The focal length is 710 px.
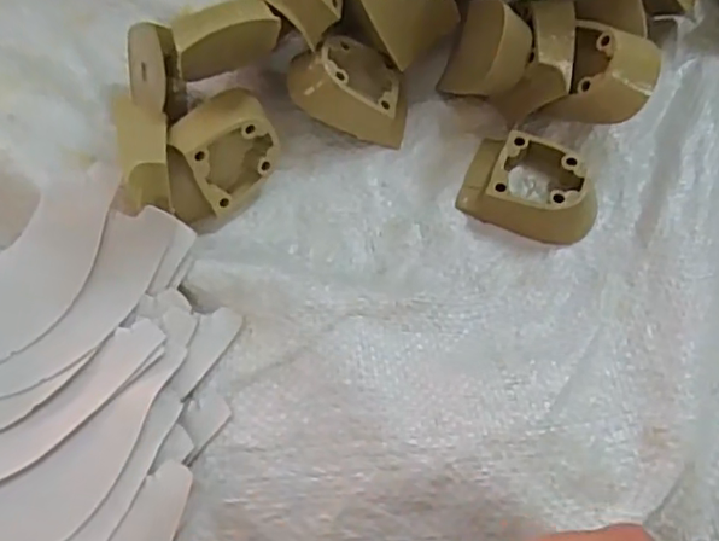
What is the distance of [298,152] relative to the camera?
322 millimetres

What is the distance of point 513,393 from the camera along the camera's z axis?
257 millimetres

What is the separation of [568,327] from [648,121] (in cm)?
11.5

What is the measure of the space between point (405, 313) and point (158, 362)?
3.73 inches

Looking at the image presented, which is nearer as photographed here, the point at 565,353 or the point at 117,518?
the point at 117,518

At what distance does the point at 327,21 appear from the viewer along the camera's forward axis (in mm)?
302

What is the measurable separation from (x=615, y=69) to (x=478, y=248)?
0.091 metres

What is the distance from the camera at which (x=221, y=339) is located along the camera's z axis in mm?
272

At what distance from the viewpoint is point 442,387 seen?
10.23 inches

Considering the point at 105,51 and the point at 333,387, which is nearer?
the point at 333,387

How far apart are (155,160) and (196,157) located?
0.022 metres

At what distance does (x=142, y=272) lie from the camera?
0.894ft

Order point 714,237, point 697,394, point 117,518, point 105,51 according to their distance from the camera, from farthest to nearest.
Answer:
point 105,51 → point 714,237 → point 697,394 → point 117,518

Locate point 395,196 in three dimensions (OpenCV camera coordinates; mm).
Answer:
(16, -33, 313)

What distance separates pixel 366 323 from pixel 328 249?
43 mm

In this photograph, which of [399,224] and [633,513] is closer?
[633,513]

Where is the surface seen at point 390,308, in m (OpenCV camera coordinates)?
(0.012, 0.015, 0.277)

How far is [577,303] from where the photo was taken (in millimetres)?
286

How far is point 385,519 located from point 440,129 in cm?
17.5

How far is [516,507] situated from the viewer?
24.2cm

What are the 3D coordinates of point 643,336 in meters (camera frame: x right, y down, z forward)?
(0.110, 0.025, 0.277)

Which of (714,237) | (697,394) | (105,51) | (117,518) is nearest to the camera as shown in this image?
(117,518)

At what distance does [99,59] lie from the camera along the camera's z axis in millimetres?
345
